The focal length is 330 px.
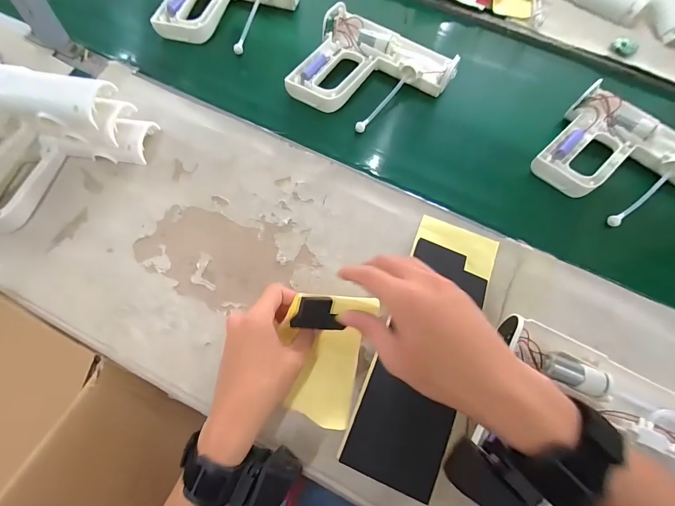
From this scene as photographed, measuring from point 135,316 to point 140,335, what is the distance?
0.024m

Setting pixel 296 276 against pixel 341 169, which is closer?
pixel 296 276

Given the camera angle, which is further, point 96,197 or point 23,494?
point 96,197

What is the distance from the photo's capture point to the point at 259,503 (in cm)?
26.5

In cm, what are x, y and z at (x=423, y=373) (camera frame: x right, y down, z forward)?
(5.8, 8.2, 22.7)

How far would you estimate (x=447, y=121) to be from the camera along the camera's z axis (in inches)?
20.58

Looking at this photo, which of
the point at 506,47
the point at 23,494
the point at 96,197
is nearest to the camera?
the point at 23,494

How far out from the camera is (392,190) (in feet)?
1.457

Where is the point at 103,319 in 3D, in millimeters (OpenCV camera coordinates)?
(-259, 74, 355)

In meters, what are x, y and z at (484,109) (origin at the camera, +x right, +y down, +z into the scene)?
(0.228, -0.223, 0.538)

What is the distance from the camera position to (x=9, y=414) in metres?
0.371

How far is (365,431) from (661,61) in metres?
0.790

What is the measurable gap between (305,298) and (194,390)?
0.157 metres

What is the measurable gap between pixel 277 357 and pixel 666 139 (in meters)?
0.600

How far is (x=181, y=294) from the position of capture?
0.377 metres

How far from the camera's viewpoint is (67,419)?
32.1cm

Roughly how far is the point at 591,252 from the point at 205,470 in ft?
1.781

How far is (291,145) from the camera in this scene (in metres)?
0.459

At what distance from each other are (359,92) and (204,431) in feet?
1.629

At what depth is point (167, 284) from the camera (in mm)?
380

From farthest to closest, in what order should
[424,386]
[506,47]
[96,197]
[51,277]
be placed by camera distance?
1. [506,47]
2. [96,197]
3. [51,277]
4. [424,386]

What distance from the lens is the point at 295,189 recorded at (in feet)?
1.429

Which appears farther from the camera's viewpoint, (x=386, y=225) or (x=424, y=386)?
(x=386, y=225)
